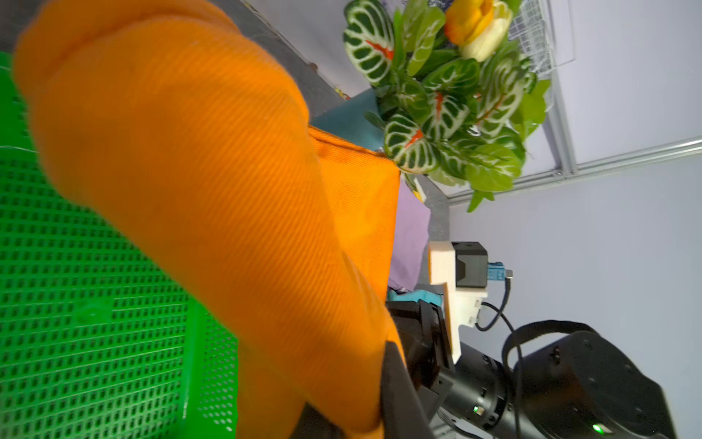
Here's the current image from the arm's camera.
What's the depth to pixel (x=620, y=22)? About 0.431 meters
Is pixel (x=443, y=280) nearer than 0.34 meters to the camera or not? Yes
Identify whichever of pixel (x=180, y=92) and pixel (x=472, y=126) lies farther from the camera. Pixel (x=472, y=126)
How far away from the viewer does pixel (x=396, y=131) sit? About 0.213 meters
